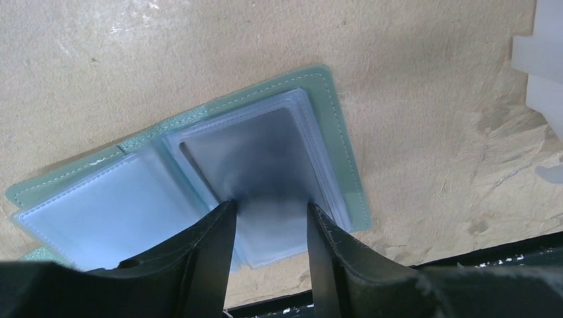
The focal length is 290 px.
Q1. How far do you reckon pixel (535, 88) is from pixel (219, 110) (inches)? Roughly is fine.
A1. 6in

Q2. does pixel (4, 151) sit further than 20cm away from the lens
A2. no

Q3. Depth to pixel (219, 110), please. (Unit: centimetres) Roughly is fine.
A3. 13cm

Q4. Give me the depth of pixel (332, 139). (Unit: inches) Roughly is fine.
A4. 6in

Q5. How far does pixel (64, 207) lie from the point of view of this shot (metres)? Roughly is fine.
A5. 0.15m

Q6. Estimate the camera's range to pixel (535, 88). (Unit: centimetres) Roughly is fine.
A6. 13cm

